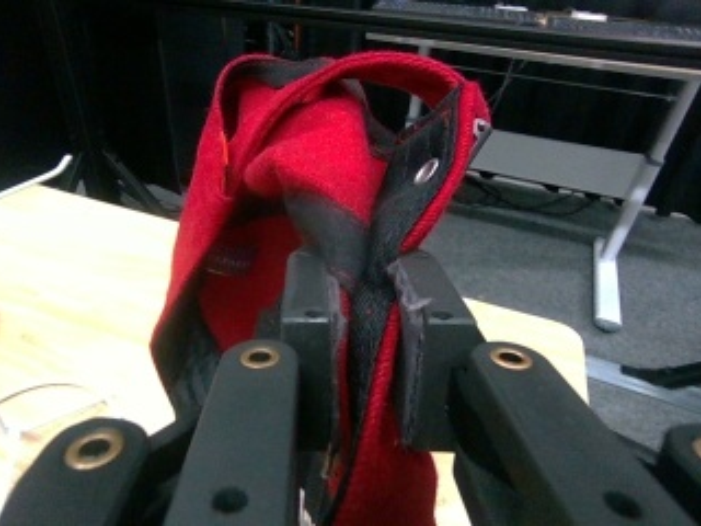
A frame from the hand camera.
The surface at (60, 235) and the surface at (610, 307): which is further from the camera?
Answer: surface at (610, 307)
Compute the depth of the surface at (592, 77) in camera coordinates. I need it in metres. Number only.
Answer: 1.80
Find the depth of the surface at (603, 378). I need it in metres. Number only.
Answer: 1.29
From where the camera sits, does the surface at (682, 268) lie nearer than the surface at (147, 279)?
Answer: No
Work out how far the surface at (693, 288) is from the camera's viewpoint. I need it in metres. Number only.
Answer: 1.67
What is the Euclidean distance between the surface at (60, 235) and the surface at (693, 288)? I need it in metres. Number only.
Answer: 1.86
